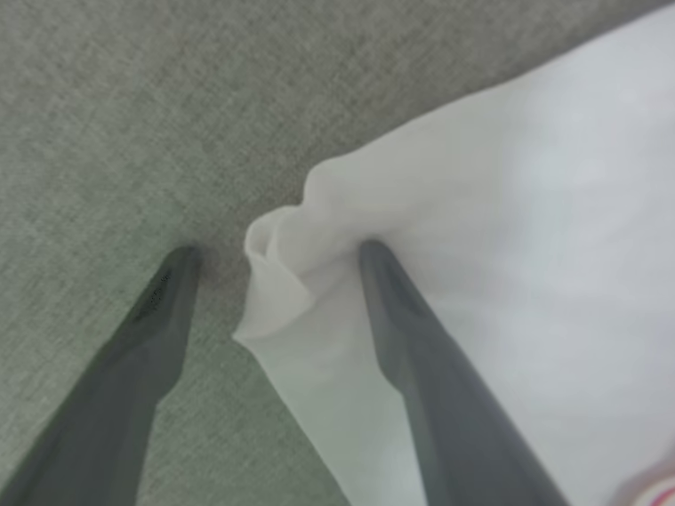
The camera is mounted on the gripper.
pixel [57, 111] camera depth - 6.9 cm.
estimated depth of pixel [266, 12] - 6.7 cm.
direct distance pixel [5, 285]–pixel [52, 105] - 3.8 cm.
pixel [45, 408] z-depth - 9.5 cm.
